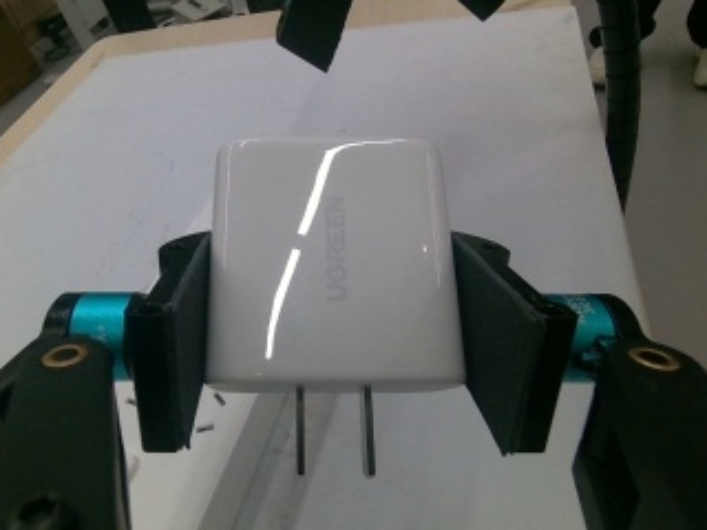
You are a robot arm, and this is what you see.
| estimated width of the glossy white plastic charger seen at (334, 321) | 42 mm |
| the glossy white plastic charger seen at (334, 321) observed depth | 79 mm |
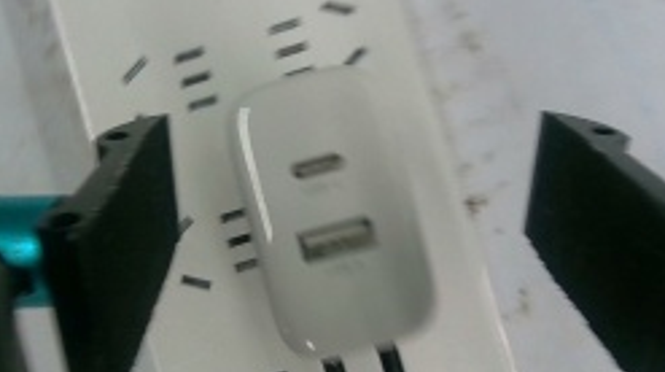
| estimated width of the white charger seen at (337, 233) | 39 mm |
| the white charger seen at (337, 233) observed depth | 144 mm |
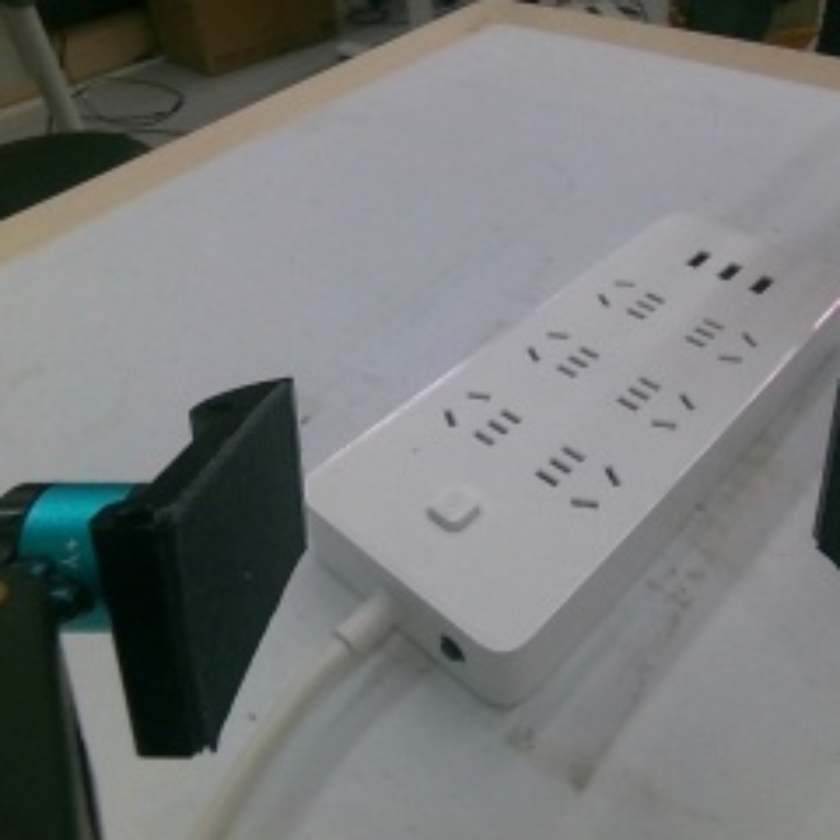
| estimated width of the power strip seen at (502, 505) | 91 mm |
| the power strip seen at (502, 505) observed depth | 220 mm |
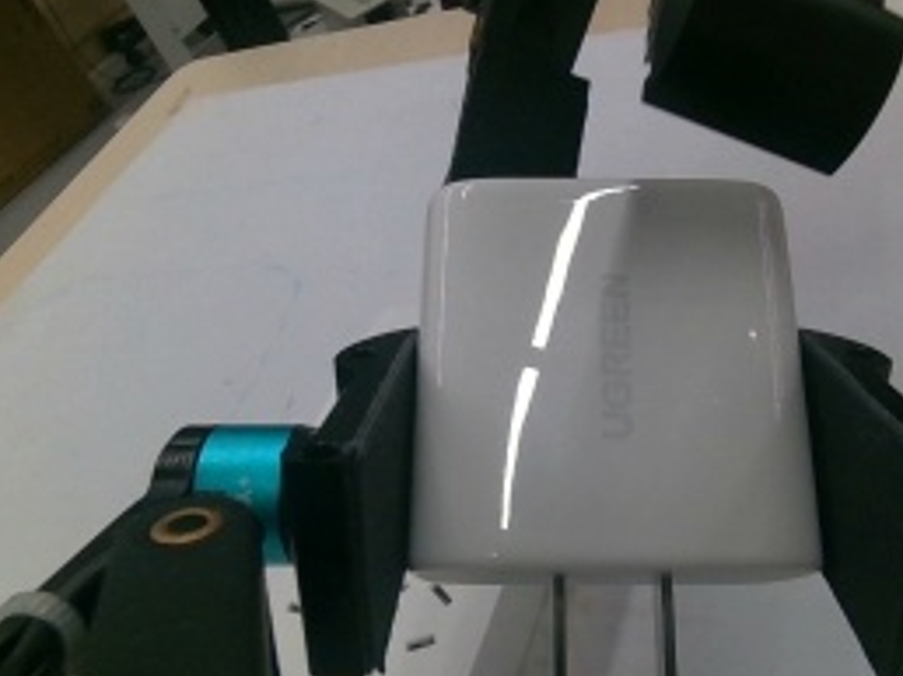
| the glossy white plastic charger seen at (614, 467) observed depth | 79 mm |
